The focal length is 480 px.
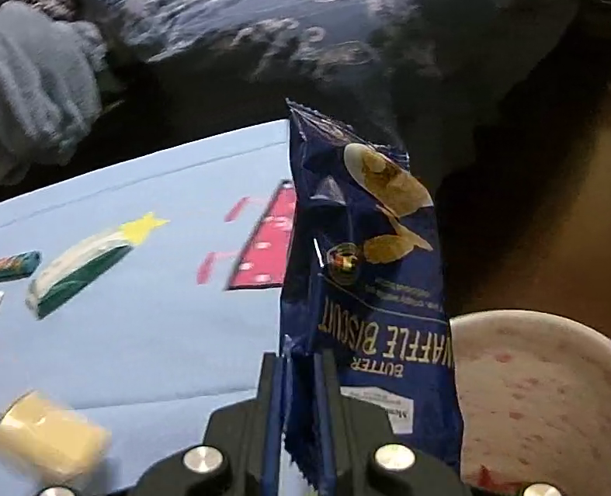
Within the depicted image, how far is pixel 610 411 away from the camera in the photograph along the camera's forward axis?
28.2cm

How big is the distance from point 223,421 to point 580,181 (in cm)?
121.7

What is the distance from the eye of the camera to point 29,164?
2.730 feet

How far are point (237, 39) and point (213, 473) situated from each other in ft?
2.35

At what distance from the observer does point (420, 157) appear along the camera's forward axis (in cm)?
79.0

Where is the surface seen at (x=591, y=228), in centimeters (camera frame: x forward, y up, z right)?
(92.8, 4.2, 63.7)

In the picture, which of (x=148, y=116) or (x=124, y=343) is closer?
(x=124, y=343)

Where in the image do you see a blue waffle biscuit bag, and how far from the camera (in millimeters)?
(369,273), 140 millimeters

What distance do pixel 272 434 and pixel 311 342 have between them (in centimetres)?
4.0

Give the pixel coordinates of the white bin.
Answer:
(609,374)

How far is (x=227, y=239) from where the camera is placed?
1.096ft

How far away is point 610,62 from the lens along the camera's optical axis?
1.53m

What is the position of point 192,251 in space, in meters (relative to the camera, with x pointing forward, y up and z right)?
(0.335, -0.002, -0.080)

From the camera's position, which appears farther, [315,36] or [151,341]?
[315,36]

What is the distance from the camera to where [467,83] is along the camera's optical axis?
85.2 centimetres

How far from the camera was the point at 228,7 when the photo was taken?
761 millimetres

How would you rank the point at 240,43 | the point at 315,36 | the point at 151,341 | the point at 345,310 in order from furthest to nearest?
1. the point at 240,43
2. the point at 315,36
3. the point at 151,341
4. the point at 345,310

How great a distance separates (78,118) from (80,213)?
521mm

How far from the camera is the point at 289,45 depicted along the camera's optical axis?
0.62 meters
